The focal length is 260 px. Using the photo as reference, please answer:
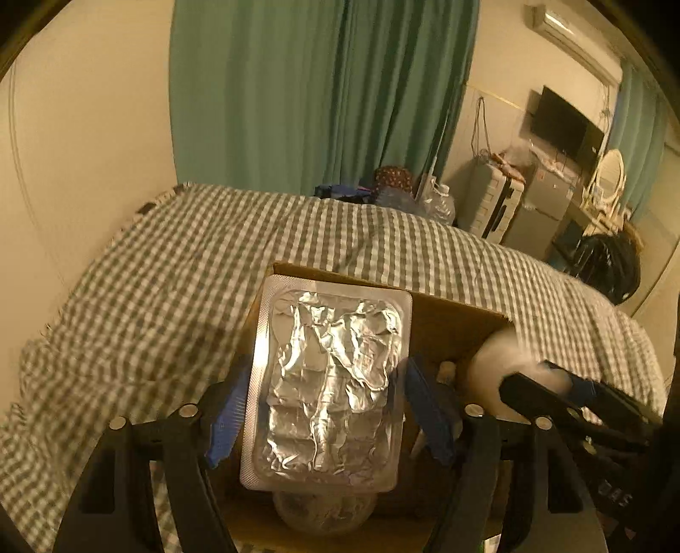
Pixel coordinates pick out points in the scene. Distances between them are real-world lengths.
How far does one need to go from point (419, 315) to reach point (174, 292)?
0.282 meters

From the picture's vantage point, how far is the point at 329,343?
0.109 m

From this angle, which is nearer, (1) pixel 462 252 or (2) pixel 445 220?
(1) pixel 462 252

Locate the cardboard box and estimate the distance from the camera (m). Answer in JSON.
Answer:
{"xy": [450, 323], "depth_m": 0.209}

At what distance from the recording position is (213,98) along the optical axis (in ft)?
1.792

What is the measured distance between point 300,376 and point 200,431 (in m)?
0.048

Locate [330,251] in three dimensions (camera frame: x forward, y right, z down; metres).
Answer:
(0.373, -0.001, -0.054)

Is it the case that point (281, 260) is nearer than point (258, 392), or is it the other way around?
point (258, 392)

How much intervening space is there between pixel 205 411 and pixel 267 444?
0.035 m

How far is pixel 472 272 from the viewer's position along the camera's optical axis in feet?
1.201

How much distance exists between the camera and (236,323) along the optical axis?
0.279m

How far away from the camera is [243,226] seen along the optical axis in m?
0.391

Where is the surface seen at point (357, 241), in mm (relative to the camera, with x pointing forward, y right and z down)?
(391, 41, -71)

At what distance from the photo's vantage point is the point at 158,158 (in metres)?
0.382

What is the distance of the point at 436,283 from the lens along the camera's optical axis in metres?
0.348

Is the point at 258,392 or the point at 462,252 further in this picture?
the point at 462,252

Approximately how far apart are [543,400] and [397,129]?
6.804ft

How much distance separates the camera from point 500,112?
4.162 ft
